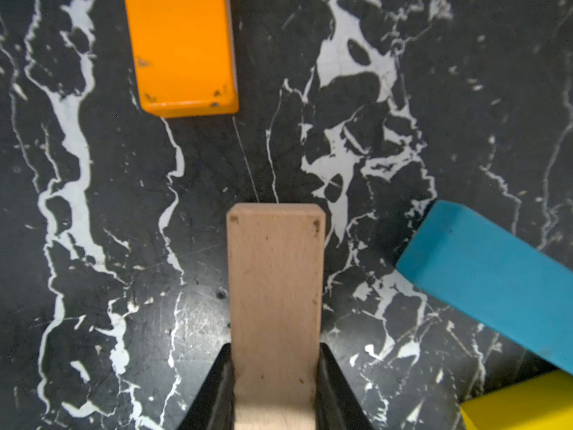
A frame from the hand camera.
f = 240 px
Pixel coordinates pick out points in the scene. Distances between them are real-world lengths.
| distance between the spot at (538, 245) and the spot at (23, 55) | 20.1 cm |
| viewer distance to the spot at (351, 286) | 9.9 cm |
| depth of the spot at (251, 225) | 6.9 cm |
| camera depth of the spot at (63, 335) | 9.9 cm |
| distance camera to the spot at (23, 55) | 8.0 cm |
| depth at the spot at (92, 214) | 9.0 cm |
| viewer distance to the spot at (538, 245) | 9.9 cm |
